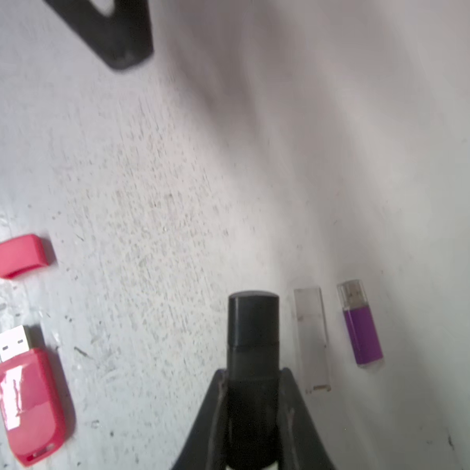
- range to the purple usb drive from gripper tips (millimetres): 99
